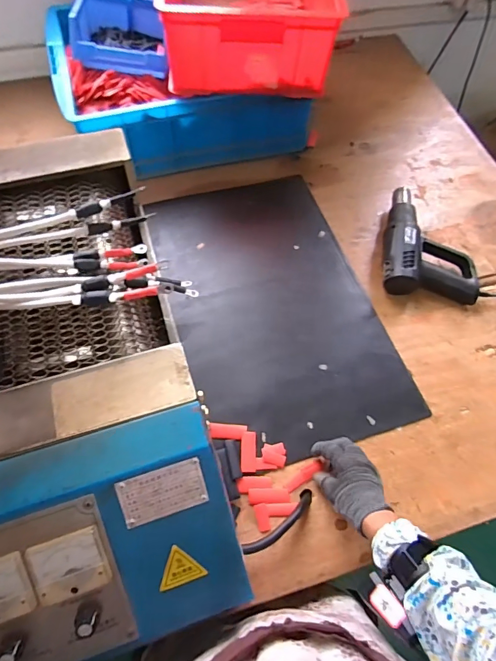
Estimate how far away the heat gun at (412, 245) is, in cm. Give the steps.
Edges: (404, 187), (404, 295)
Real span ≈ 21.2 cm
Span in pixels = 295 − 187 = 108 px
Focal length ≈ 400 px
Distance = focal length × real span ÷ span in pixels = 400 × 21.2 ÷ 108 = 78.5 cm
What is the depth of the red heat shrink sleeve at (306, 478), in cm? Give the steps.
Edges: (286, 489), (322, 460)
Real span ≈ 7.1 cm
Span in pixels = √((322 − 286)² + (489 − 460)²) = 46 px
Distance = focal length × real span ÷ span in pixels = 400 × 7.1 ÷ 46 = 61.7 cm
